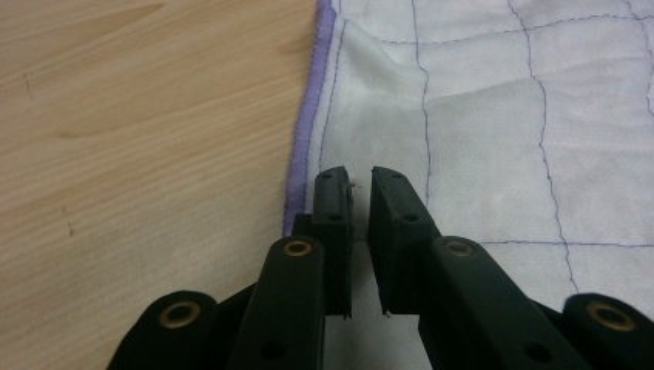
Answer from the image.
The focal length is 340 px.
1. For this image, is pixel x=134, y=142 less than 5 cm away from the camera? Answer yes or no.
no
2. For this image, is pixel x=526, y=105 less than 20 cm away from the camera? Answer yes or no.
yes
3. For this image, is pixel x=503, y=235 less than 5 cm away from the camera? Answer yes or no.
no
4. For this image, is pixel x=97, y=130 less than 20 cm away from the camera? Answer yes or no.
yes
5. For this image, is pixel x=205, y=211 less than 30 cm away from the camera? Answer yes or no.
yes
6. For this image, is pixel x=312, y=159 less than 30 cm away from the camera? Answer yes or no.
yes
